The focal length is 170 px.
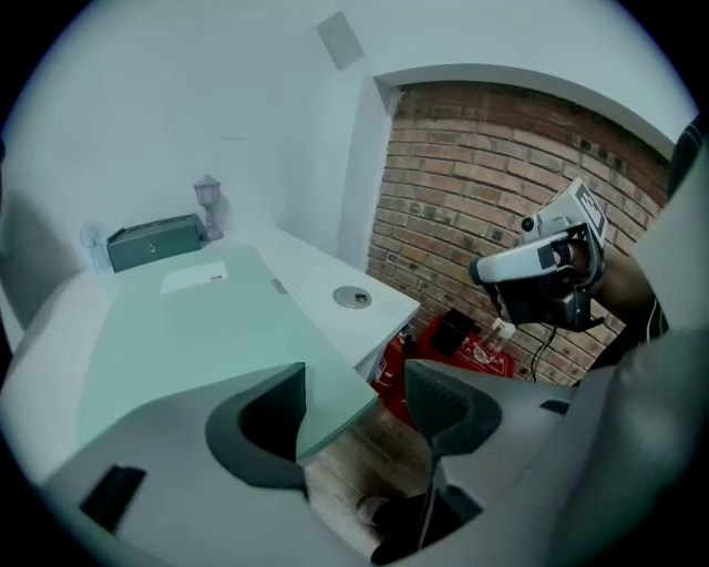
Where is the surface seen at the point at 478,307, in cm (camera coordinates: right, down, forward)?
(45.5, 9.7, 53.7)

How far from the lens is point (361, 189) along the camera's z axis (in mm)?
634

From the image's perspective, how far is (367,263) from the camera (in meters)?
0.844

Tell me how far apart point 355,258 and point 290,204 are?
0.372 m

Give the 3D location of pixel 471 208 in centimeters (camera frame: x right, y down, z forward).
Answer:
(39.3, -24.7, 47.6)

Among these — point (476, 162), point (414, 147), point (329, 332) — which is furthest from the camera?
point (414, 147)

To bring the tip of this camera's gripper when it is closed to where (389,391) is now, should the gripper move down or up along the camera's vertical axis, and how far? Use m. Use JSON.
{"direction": "down", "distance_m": 0.497}

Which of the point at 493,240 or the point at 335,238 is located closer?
the point at 493,240

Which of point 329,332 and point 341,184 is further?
point 341,184

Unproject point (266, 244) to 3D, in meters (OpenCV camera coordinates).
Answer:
(-0.249, -0.104, 0.430)

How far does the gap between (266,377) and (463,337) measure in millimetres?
501

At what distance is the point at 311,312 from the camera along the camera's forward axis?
0.742 ft

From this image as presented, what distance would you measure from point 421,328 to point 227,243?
805 mm

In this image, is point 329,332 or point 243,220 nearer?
point 329,332

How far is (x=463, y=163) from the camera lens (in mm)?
443

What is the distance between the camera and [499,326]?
378mm

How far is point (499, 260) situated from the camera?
0.366 ft

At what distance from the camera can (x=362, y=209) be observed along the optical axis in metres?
0.687

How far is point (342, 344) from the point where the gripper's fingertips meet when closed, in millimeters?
83

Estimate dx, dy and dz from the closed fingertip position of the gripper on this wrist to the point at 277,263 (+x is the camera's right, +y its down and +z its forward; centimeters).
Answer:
(-17.7, -9.3, 23.2)

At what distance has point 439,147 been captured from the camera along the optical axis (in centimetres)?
47.6

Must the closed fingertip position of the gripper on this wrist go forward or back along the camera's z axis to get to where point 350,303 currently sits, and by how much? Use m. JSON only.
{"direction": "forward", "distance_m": 0.149}

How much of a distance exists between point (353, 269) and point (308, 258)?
0.368 ft

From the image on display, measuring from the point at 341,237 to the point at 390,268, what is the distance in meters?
0.262

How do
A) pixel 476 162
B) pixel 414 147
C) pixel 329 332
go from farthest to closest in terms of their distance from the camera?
pixel 414 147 → pixel 476 162 → pixel 329 332

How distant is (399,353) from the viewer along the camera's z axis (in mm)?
629

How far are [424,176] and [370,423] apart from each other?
1.150 meters
